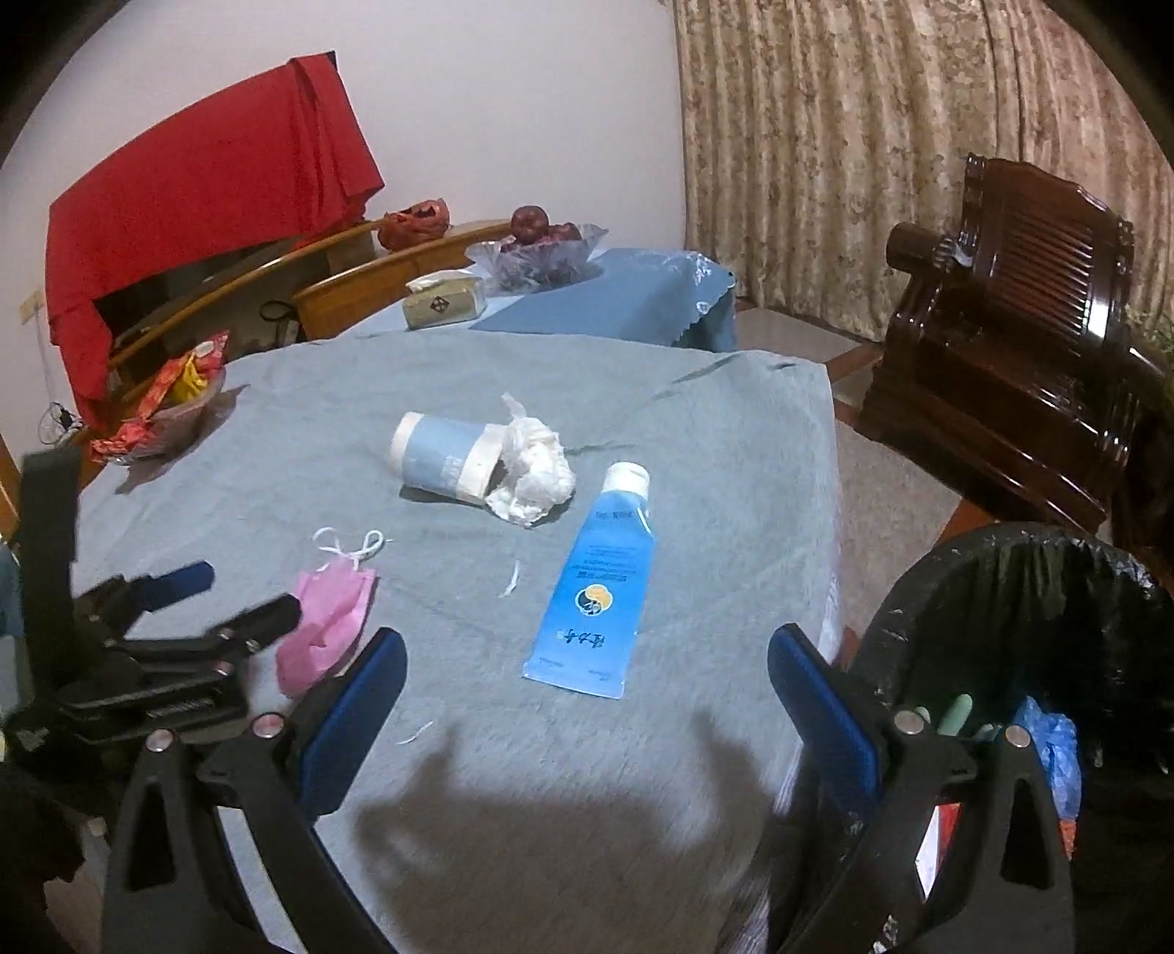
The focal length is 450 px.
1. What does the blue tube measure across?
The breadth of the blue tube is about 45 mm.
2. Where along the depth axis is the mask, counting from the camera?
The distance between the camera and the mask comes out to 203 mm.
